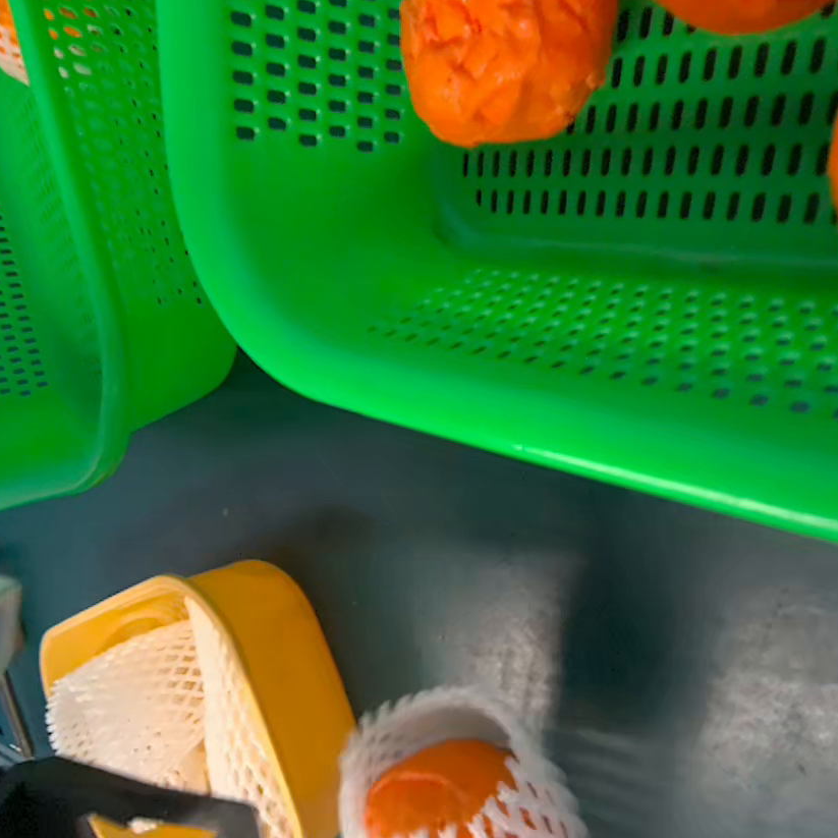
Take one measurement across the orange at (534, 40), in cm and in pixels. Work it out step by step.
True size ~ 5.7 cm
Edges: (402, 40), (612, 40)
Apparent size = 612 - 402 = 210 px
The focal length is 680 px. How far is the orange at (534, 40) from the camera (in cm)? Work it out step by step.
Distance from the camera = focal length * true size / apparent size = 680 * 5.7 / 210 = 18.5 cm
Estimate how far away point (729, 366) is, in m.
0.150
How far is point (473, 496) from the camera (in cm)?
28.8
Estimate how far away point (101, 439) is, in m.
0.287
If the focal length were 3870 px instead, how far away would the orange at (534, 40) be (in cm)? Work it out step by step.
Distance from the camera = focal length * true size / apparent size = 3870 * 5.7 / 210 = 105.0 cm
